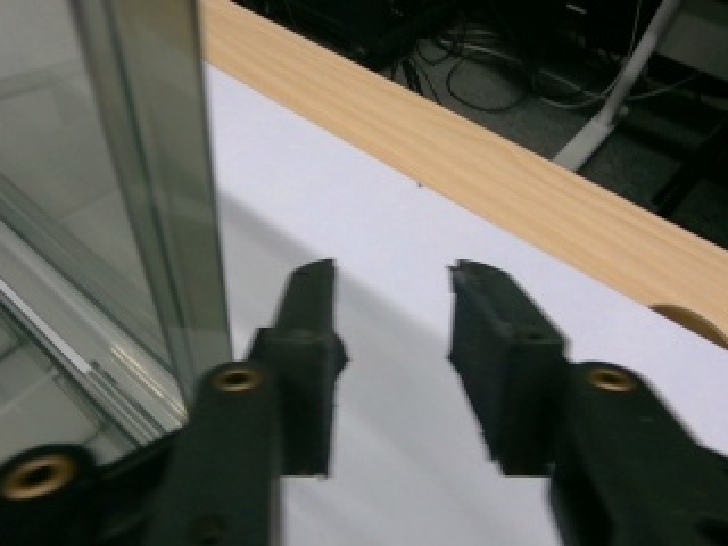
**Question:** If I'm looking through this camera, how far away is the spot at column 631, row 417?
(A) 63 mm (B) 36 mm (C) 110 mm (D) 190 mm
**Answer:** (A) 63 mm

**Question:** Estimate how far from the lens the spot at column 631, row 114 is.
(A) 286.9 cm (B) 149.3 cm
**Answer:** (B) 149.3 cm

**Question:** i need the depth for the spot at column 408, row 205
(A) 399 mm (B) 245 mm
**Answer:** (B) 245 mm

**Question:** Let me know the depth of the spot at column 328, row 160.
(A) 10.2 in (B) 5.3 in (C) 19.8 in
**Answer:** (A) 10.2 in

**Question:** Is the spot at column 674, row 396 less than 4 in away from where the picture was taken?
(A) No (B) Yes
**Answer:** (A) No

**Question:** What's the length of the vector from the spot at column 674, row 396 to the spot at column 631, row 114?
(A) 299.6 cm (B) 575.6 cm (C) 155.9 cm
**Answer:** (C) 155.9 cm

